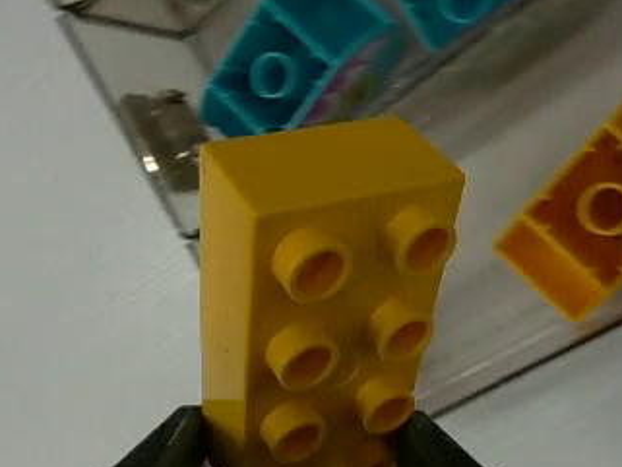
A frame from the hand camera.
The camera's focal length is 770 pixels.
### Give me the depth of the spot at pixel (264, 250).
3.9 inches

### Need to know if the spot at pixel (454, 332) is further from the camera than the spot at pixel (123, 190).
nope

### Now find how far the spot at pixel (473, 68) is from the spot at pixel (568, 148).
1.5 inches

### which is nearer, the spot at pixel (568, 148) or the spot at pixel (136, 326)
the spot at pixel (568, 148)

